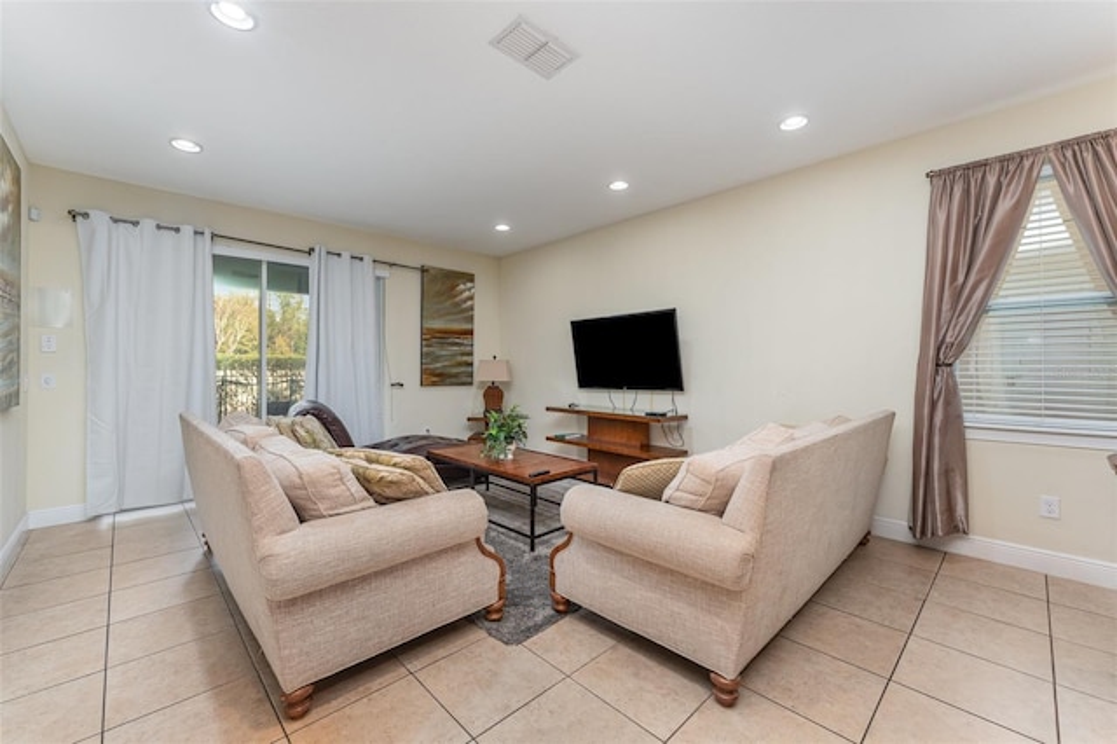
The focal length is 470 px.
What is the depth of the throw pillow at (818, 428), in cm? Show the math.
Opposite edges: (793, 435), (851, 418)
True size ≈ 31.8 cm
Apparent size = √((851 - 793)² + (435 - 418)²) = 60 px
Distance from the camera = focal length · true size / apparent size = 470 · 31.8 / 60 = 249.1 cm
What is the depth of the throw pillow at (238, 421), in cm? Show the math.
Opposite edges: (217, 425), (261, 419)
True size ≈ 26.7 cm
Apparent size = √((261 - 217)² + (425 - 419)²) = 44 px
Distance from the camera = focal length · true size / apparent size = 470 · 26.7 / 44 = 285.2 cm
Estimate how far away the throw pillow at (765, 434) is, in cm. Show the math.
Opposite edges: (741, 437), (793, 437)
True size ≈ 25.8 cm
Apparent size = 793 - 741 = 52 px
Distance from the camera = focal length · true size / apparent size = 470 · 25.8 / 52 = 233.2 cm
